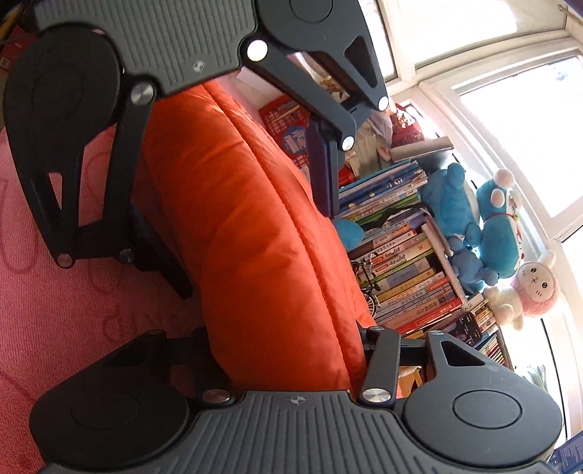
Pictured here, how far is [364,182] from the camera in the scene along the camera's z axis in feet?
1.954

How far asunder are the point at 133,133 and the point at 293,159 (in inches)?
24.86

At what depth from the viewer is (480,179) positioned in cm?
56.9

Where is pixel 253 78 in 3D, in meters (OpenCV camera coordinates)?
(-0.123, -0.481, 0.641)

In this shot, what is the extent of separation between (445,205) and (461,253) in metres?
0.114

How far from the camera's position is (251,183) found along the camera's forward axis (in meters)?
0.081

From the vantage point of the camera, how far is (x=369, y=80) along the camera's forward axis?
0.103 meters

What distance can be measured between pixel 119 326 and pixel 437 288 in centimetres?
57.9

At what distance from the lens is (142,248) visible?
0.095 metres

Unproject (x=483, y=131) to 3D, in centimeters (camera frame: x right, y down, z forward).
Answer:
(59.7, -38.7, 66.4)

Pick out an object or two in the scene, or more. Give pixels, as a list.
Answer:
- small model bicycle (368,288)
- bright window (510,109)

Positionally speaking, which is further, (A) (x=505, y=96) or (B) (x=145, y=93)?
(A) (x=505, y=96)

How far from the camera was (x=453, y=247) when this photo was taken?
54.3 centimetres

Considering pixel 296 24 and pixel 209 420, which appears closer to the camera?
pixel 209 420

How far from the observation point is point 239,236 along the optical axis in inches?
2.92

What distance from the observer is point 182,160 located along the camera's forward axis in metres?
0.093

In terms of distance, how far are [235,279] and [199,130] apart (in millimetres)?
65

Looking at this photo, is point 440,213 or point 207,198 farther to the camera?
point 440,213
